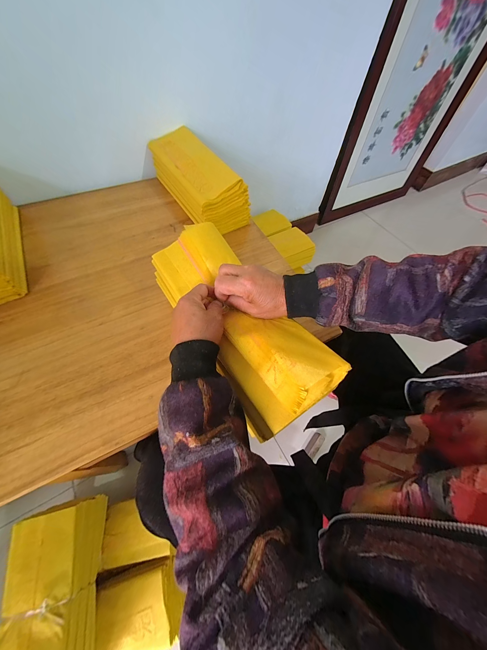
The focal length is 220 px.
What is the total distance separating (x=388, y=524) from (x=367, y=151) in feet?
4.67

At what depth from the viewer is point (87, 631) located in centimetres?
43.2

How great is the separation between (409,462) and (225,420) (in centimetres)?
19.2

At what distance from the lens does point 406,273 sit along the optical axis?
0.26 meters

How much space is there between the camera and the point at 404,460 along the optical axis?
0.769 ft

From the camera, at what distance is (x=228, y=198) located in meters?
0.50

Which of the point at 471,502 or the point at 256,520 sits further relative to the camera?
the point at 256,520

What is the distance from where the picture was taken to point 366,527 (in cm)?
17.3

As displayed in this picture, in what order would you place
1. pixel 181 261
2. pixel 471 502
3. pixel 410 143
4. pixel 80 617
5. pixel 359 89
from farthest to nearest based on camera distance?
pixel 410 143 → pixel 359 89 → pixel 80 617 → pixel 181 261 → pixel 471 502

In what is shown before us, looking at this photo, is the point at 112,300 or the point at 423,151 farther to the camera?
the point at 423,151

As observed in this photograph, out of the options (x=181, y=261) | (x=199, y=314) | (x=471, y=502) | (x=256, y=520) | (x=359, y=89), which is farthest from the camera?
(x=359, y=89)

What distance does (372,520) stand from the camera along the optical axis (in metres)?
0.17

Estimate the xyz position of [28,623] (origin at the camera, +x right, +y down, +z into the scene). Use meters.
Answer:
(-0.376, 0.521, 0.391)

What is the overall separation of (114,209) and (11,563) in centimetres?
77.7

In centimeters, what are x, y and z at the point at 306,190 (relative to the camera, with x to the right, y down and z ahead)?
(29.8, -64.0, 106.5)

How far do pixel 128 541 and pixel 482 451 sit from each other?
71.8 cm

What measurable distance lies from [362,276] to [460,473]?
0.677ft

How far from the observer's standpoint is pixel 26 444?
1.051 ft

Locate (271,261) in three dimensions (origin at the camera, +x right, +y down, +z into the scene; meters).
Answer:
(0.065, -0.146, 0.514)

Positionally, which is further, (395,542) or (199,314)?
(199,314)

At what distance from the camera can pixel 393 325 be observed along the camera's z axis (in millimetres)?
286

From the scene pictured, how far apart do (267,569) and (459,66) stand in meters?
1.75

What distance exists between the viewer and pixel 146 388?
14.40 inches
